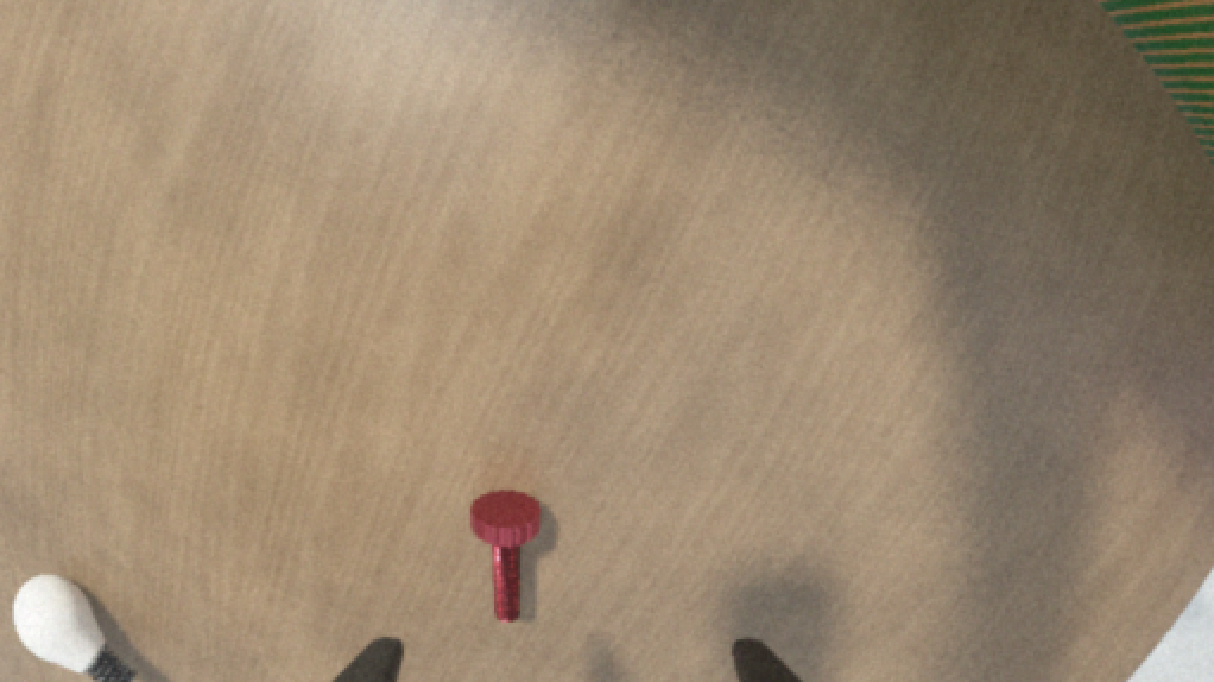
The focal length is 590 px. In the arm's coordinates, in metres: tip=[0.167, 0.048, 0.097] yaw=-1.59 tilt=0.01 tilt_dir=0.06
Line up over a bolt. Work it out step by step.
Bolt: at (507, 526)
Where the gripper would land: (568, 410)
Error right in the image ≈ -0.019 m
Error up in the image ≈ -0.031 m
Image right, in the arm's axes = (cos(yaw), sin(yaw)) = (cos(-1.59), sin(-1.59)) = (-0.019, -1.000)
Image up, in the arm's axes = (-sin(yaw), cos(yaw)) = (1.000, -0.019)
Move = error right · image right + error up · image up = -0.019 · (-0.019, -1.000) + (-0.031) · (1.000, -0.019) = (-0.031, 0.020) m
New position = tip + move = (0.167, 0.048) + (-0.031, 0.020) = (0.136, 0.068) m
Length of the move = √((-0.031)² + 0.020²) = 0.037 m
Lined up already (within 0.02 m)? 0.037 ≥ 0.02, so no
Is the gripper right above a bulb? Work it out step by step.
Bulb: at (67, 633)
Where the gripper would land: (568, 410)
Error right in the image ≈ -0.258 m
Error up in the image ≈ -0.124 m
Image right, in the arm's axes = (cos(yaw), sin(yaw)) = (cos(-1.59), sin(-1.59)) = (-0.019, -1.000)
Image up, in the arm's axes = (-sin(yaw), cos(yaw)) = (1.000, -0.019)
Move = error right · image right + error up · image up = -0.258 · (-0.019, -1.000) + (-0.124) · (1.000, -0.019) = (-0.119, 0.260) m
New position = tip + move = (0.167, 0.048) + (-0.119, 0.260) = (0.048, 0.308) m
Length of the move = √((-0.119)² + 0.260²) = 0.286 m
Lined up (within 0.02 m)? 0.286 ≥ 0.02, so no
